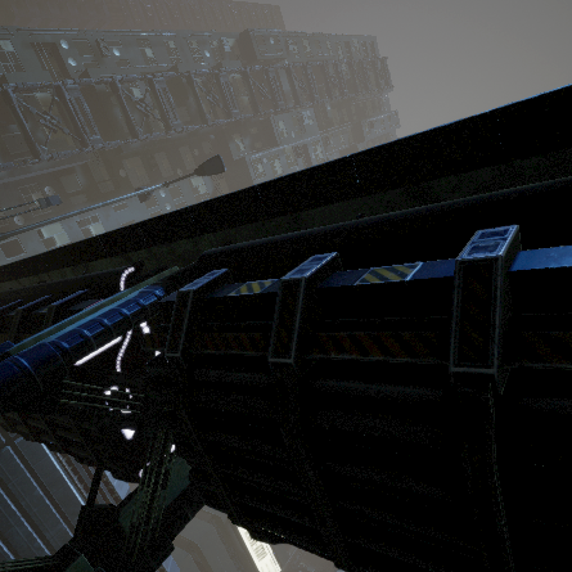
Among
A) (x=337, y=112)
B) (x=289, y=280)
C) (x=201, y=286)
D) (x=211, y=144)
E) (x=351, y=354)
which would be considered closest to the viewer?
(x=351, y=354)

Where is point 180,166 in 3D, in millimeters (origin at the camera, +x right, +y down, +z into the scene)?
(-9869, -11017, 39998)

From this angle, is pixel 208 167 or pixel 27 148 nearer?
pixel 208 167

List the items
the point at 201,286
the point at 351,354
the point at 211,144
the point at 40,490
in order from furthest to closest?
the point at 211,144 → the point at 40,490 → the point at 201,286 → the point at 351,354

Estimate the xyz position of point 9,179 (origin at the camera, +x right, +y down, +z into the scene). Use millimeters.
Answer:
(-18136, -6860, 27948)

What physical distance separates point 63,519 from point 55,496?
1198mm

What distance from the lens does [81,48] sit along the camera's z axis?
33.9m

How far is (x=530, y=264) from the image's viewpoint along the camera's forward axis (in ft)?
7.62

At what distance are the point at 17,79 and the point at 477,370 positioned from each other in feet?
115

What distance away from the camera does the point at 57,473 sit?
16.0m

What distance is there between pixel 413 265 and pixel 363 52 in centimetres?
7800

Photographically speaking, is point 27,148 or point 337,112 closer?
point 27,148

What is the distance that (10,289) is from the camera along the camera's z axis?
31.0 ft

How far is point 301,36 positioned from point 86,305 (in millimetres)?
60232

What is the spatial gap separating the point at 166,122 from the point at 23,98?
10.5 meters

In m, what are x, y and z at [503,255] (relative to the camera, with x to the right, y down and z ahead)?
(1.18, -0.16, 2.25)

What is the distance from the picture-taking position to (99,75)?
3306 centimetres

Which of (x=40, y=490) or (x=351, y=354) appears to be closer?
(x=351, y=354)

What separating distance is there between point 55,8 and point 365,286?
78.5 m

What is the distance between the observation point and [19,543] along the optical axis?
14.7 m

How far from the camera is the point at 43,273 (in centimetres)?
910

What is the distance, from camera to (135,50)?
37.5 metres

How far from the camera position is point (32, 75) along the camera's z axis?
96.2 feet
